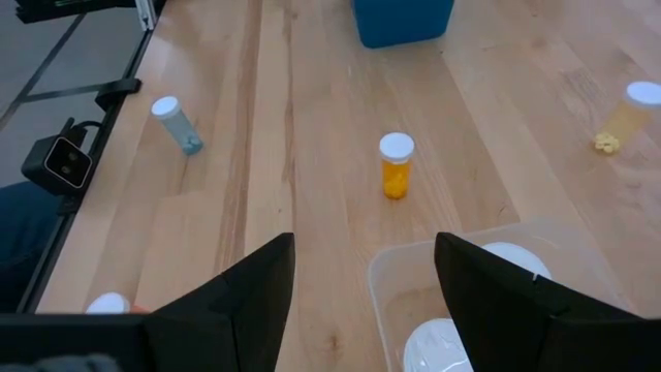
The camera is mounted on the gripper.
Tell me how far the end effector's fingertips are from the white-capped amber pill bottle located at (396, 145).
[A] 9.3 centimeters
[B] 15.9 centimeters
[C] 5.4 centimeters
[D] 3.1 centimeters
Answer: [B] 15.9 centimeters
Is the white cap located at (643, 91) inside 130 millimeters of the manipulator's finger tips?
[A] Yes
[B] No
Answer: [B] No
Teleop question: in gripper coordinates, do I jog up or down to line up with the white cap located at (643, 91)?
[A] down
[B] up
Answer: [B] up
